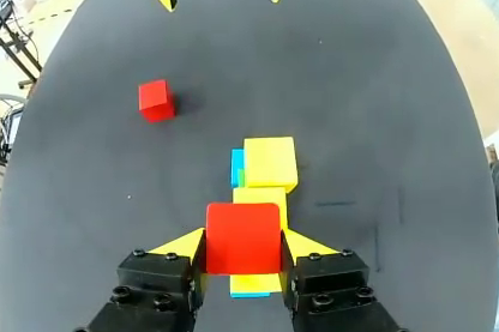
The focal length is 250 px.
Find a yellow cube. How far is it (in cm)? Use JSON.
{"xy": [270, 157], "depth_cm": 14.8}
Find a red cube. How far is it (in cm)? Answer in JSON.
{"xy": [155, 100], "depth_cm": 23.4}
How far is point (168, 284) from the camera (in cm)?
6.9
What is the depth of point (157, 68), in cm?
28.6
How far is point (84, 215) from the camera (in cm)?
21.2
